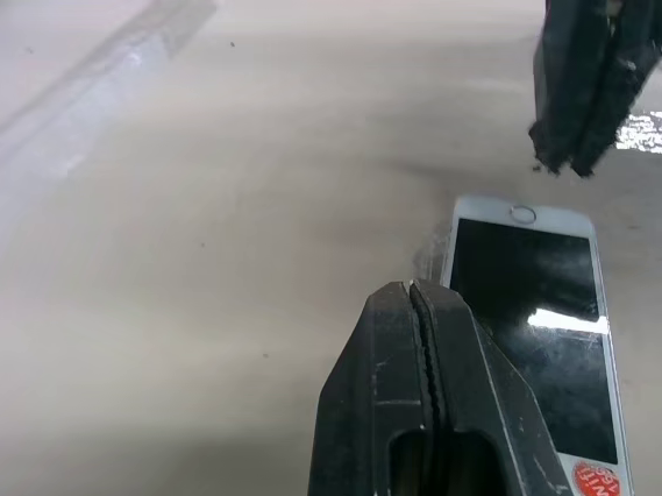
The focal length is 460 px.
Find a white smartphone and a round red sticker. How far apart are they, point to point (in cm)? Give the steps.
White smartphone: at (521, 262), depth ≈ 17.1 cm
Round red sticker: at (596, 482), depth ≈ 11.8 cm
Difference across the image ≈ 6.0 cm
Depth difference = 17.1 - 11.8 = 5.3 cm
Total distance = √(difference across the image² + depth difference²) = √(6.0² + 5.3²) = 8.0 cm
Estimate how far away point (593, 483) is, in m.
0.118
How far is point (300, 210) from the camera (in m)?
0.202
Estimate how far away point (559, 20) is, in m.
0.141
